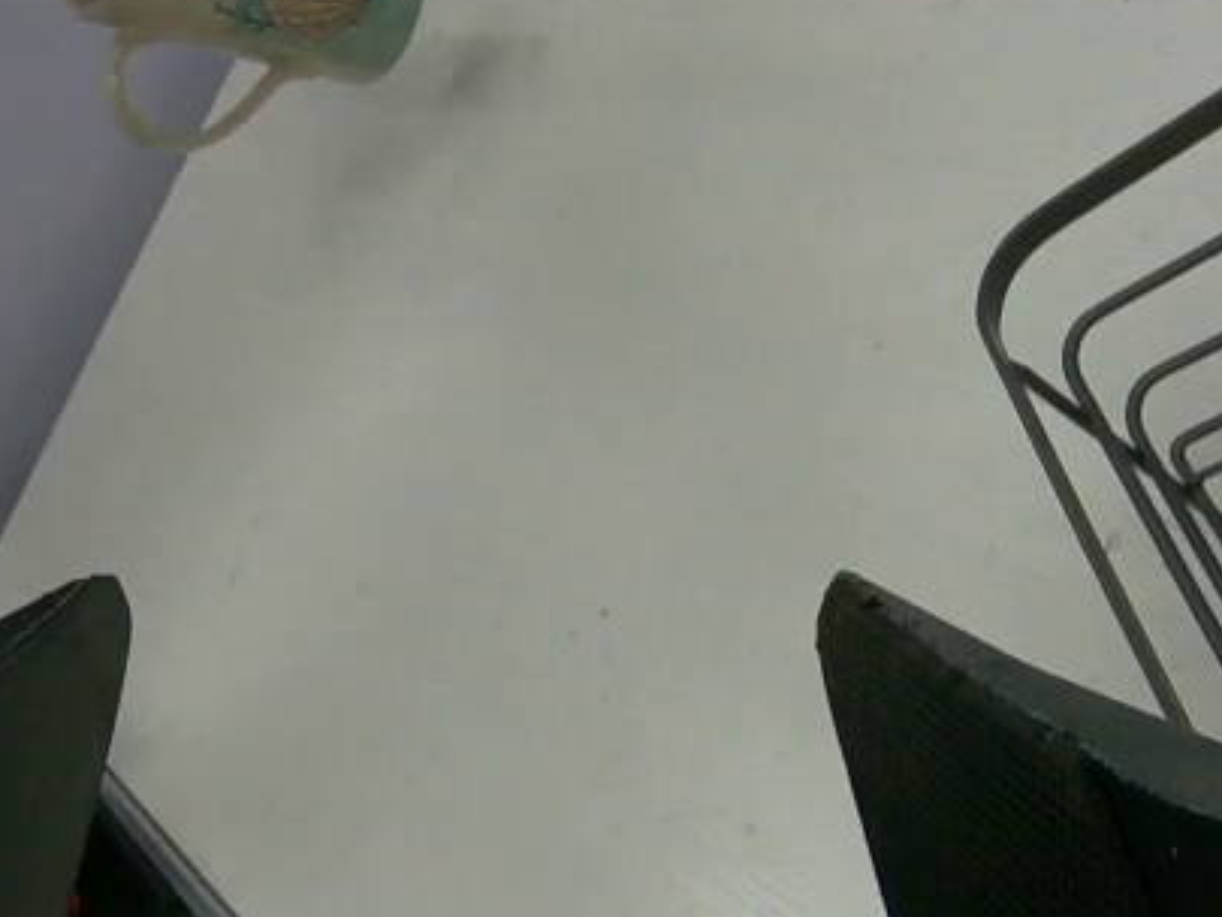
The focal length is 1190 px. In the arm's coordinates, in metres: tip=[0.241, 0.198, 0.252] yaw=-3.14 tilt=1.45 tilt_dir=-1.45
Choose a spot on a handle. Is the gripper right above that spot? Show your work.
Handle: at (140, 128)
Going straight down, the gripper lands at: (1090, 848)
Gap right in the picture: about -0.262 m
Gap up in the picture: about 0.302 m
Picture right, in the arm's axes = (cos(yaw), sin(yaw)) = (cos(-3.14), sin(-3.14)) = (-1.000, -0.002)
Picture up, in the arm's axes = (-sin(yaw), cos(yaw)) = (0.002, -1.000)
Move = gap right * picture right + gap up * picture up = -0.262 * (-1.000, -0.002) + 0.302 * (0.002, -1.000) = (0.263, -0.301) m
New position = tip + move = (0.241, 0.198) + (0.263, -0.301) = (0.504, -0.103) m
Distance to move = sqrt(0.263^2 + (-0.301)^2) = 0.400 m
Lined up (within 0.02 m)? 0.400 >= 0.02, so no
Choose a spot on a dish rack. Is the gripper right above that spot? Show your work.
Dish rack: at (1208, 429)
Going straight down, the gripper lands at: (1090, 848)
Gap right in the picture: about 0.056 m
Gap up in the picture: about 0.100 m
Picture right, in the arm's axes = (cos(yaw), sin(yaw)) = (cos(-3.14), sin(-3.14)) = (-1.000, -0.002)
Picture up, in the arm's axes = (-sin(yaw), cos(yaw)) = (0.002, -1.000)
Move = gap right * picture right + gap up * picture up = 0.056 * (-1.000, -0.002) + 0.100 * (0.002, -1.000) = (-0.056, -0.100) m
New position = tip + move = (0.241, 0.198) + (-0.056, -0.100) = (0.185, 0.098) m
Distance to move = sqrt((-0.056)^2 + (-0.100)^2) = 0.115 m
Lined up (within 0.02 m)? 0.115 >= 0.02, so no
